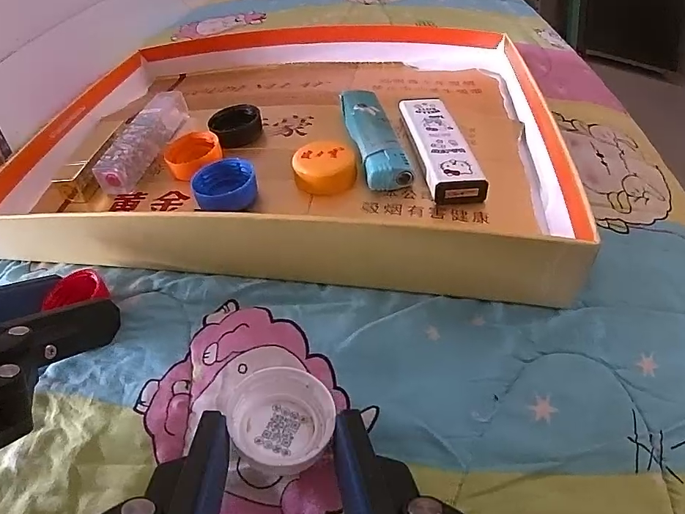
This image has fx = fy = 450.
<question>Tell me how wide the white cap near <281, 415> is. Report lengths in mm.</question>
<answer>31mm</answer>
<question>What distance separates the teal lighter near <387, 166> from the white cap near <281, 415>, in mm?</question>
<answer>121mm</answer>
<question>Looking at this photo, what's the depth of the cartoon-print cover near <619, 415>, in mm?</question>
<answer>115mm</answer>
